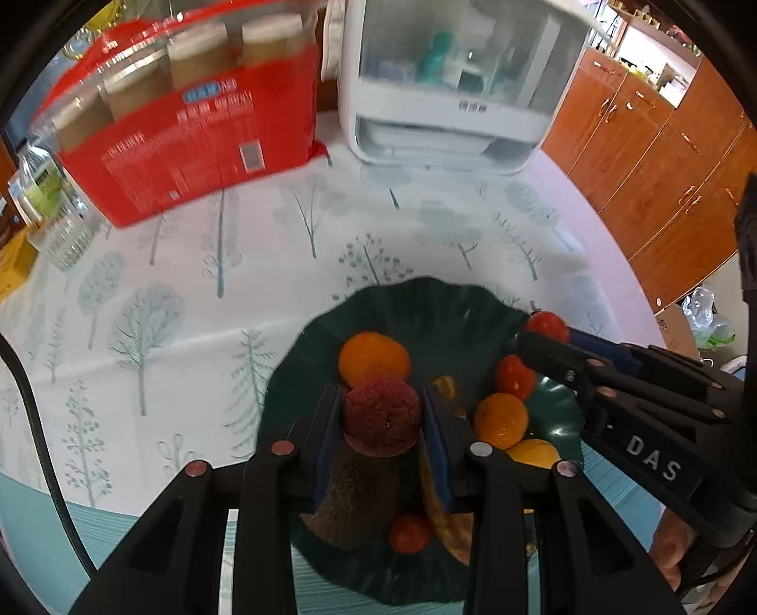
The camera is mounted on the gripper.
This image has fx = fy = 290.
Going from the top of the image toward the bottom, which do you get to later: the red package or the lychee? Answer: The lychee.
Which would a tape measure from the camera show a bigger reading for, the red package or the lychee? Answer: The red package.
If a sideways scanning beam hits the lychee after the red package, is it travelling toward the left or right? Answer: Right.
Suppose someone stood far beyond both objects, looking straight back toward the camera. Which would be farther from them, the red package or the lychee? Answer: The lychee.
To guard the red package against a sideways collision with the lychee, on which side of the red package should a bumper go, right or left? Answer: Right.
